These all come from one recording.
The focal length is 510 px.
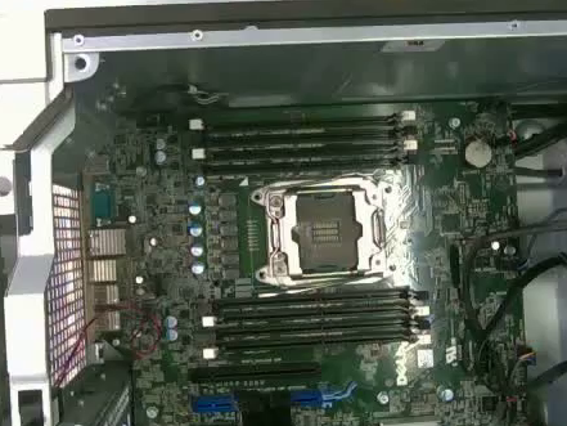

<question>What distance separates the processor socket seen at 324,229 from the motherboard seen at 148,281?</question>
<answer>5.1in</answer>
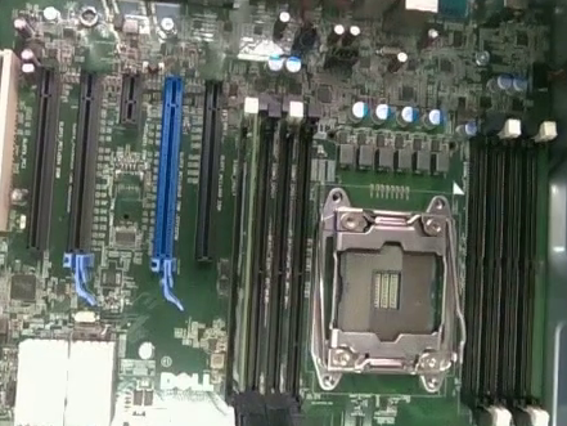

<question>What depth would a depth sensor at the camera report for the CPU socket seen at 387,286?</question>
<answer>10.5in</answer>
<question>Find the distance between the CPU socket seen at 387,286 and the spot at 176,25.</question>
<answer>6.8in</answer>
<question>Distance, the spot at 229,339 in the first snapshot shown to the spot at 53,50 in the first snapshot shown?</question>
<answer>8.8in</answer>
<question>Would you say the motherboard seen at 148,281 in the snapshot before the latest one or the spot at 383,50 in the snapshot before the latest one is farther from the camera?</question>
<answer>the motherboard seen at 148,281 in the snapshot before the latest one</answer>
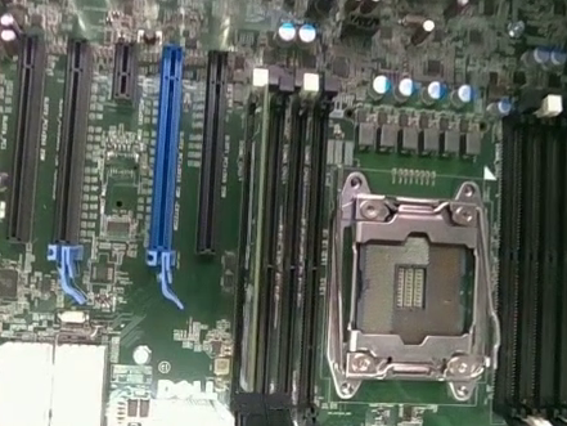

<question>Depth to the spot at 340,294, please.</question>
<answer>9.2in</answer>
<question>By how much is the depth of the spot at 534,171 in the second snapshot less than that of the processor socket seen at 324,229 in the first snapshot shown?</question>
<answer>3.1in</answer>
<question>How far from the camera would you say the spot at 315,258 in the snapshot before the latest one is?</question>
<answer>10.3in</answer>
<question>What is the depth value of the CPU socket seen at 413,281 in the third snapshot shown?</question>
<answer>9.4in</answer>
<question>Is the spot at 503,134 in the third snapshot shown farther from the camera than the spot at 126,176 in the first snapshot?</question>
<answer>no</answer>
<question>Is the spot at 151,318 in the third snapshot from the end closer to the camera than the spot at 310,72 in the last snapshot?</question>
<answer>no</answer>
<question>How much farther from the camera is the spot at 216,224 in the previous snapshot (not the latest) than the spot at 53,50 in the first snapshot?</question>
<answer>1.9in</answer>
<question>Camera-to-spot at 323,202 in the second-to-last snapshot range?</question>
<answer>10.5in</answer>
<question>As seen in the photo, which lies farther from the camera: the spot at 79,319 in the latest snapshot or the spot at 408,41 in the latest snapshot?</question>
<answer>the spot at 408,41 in the latest snapshot</answer>
